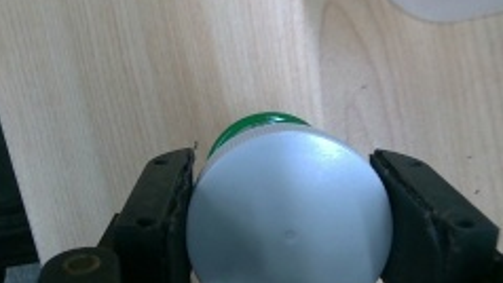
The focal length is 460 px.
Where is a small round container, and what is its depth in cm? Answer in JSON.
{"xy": [288, 227], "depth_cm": 8.6}
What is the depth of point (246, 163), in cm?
8.5
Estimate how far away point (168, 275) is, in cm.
7.4
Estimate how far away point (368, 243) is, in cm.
8.7
